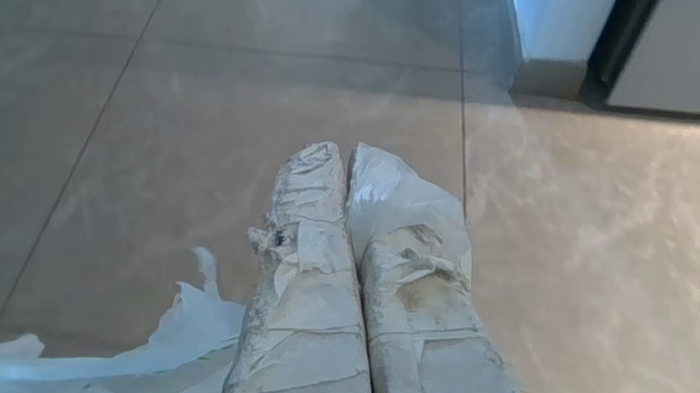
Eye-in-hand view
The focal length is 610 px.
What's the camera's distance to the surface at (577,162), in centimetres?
105.0 cm

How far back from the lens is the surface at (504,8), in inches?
50.6 in

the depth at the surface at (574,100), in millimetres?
1149 mm

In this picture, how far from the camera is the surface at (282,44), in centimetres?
120.3 cm

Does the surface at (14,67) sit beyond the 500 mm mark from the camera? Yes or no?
yes

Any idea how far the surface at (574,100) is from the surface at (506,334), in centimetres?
51.5 cm

